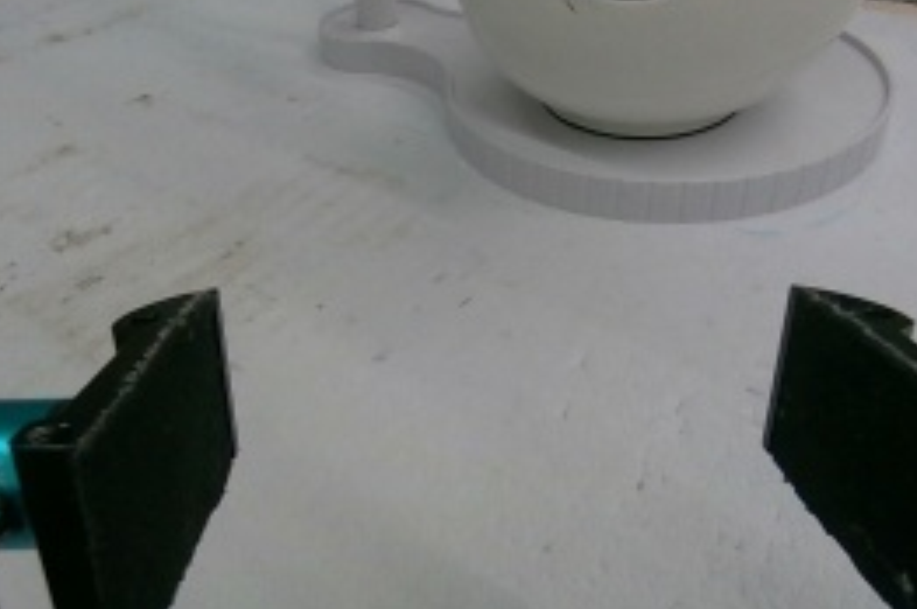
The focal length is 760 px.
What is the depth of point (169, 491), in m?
0.089
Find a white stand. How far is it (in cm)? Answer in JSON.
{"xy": [782, 155], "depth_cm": 25.1}
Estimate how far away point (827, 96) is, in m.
0.279
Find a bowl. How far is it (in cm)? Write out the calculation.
Location: (645, 68)
Edge pixels: (481, 47), (824, 47)
Apparent size = 824 - 481 = 343 px
True size ≈ 10.6 cm
Distance = focal length × true size / apparent size = 760 × 10.6 / 343 = 23.5 cm
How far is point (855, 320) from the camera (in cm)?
9.2
